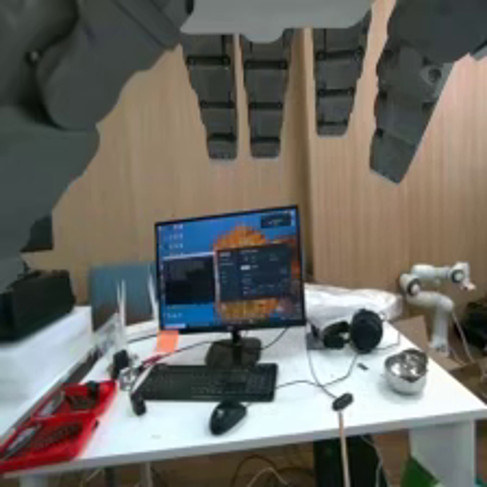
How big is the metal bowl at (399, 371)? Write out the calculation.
True size: about 11.0 cm
Opposite edges: (385, 371), (427, 371)
Size in pixels = 427 - 385 = 42 px
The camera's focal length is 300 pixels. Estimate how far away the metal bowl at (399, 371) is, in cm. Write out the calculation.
Depth = focal length * true size / size in pixels = 300 * 11.0 / 42 = 78.6 cm
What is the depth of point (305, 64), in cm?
258.8
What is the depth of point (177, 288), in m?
1.132
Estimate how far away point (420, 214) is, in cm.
274.6
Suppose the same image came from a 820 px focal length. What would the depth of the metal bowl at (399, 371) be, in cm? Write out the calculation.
Depth = focal length * true size / size in pixels = 820 * 11.0 / 42 = 214.8 cm
